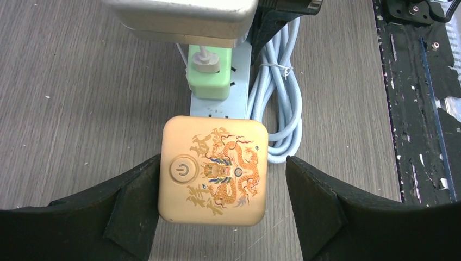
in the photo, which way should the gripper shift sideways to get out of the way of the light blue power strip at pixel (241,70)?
Left.
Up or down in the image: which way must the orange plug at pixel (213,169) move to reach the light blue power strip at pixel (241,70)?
Up.
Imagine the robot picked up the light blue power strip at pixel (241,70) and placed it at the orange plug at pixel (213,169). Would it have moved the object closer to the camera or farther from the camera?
Closer.
